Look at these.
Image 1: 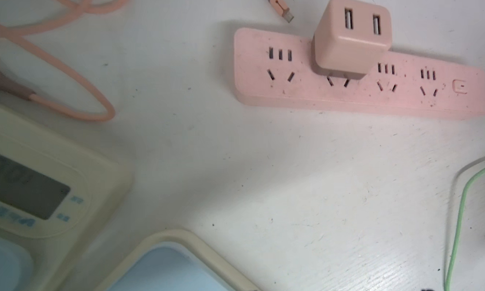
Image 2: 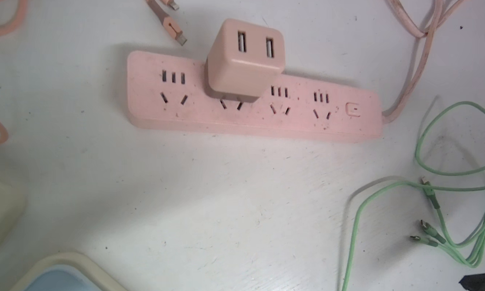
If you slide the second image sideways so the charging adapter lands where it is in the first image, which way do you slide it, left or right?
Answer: right
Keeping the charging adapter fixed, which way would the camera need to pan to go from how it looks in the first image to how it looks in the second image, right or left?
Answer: right
